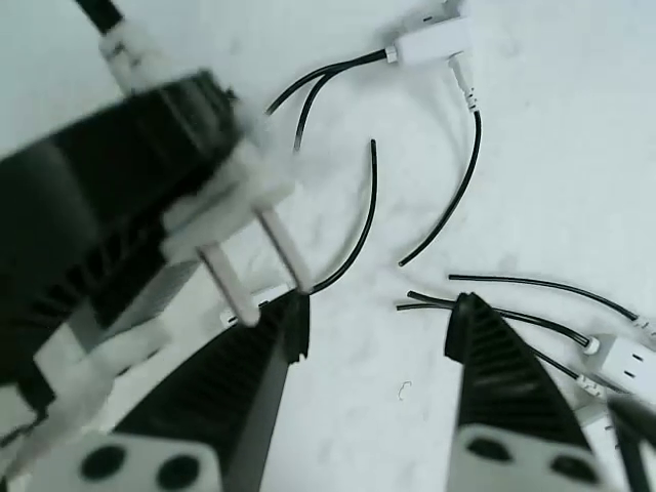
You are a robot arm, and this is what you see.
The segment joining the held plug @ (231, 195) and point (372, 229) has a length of 23.7 cm.
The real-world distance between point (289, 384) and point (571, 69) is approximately 30.8 cm.
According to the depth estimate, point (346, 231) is 33.3 cm from the camera.
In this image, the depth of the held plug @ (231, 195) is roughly 10.2 cm.
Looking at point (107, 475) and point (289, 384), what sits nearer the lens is point (107, 475).
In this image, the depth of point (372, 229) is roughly 33.2 cm.
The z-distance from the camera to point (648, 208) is 32.9 cm.
